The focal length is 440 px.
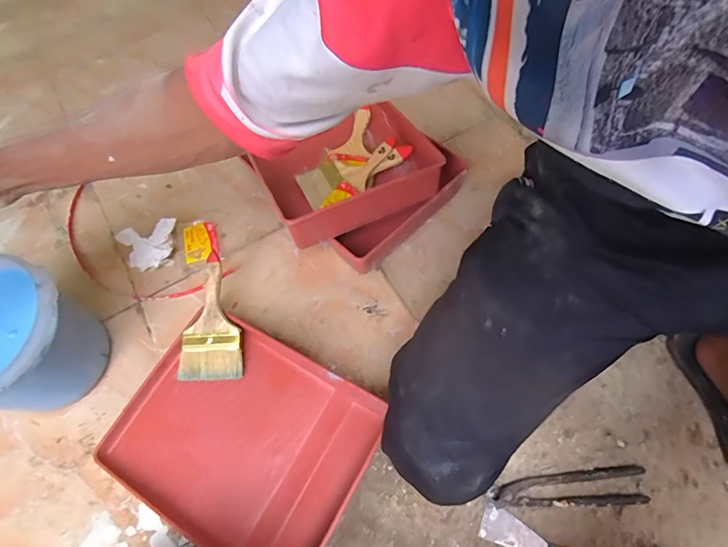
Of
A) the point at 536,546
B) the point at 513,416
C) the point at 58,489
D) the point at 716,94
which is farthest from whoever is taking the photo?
the point at 58,489

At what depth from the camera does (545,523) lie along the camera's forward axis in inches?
24.28

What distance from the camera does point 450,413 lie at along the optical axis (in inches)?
16.53

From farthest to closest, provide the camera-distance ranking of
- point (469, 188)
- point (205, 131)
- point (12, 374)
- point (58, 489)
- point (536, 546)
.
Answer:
point (469, 188), point (58, 489), point (536, 546), point (12, 374), point (205, 131)

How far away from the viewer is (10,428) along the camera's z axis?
69.4 cm

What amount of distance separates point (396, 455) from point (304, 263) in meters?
0.435

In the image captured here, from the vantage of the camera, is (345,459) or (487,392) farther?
(345,459)

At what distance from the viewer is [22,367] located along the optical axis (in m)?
0.555

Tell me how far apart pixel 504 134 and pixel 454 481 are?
27.53 inches

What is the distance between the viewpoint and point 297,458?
64.7 cm

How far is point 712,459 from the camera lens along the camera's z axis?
63.7cm

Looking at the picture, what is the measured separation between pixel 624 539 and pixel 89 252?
996 mm

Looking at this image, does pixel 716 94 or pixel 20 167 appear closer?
pixel 716 94

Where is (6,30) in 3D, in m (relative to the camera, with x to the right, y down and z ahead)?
(-0.926, -0.630, 1.130)

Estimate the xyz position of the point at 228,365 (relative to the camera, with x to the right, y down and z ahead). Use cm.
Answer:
(-21.1, 14.4, 67.9)

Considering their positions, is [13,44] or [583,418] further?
[13,44]

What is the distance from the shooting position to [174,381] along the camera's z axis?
0.677 m

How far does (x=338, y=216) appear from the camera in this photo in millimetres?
668

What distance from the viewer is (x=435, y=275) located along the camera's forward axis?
76.7cm

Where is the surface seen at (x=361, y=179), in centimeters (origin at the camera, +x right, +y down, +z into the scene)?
(-0.4, -15.8, 73.8)

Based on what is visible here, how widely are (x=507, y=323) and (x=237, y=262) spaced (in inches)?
20.88

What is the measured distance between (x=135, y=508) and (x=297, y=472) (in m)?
0.245

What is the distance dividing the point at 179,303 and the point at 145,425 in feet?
0.713
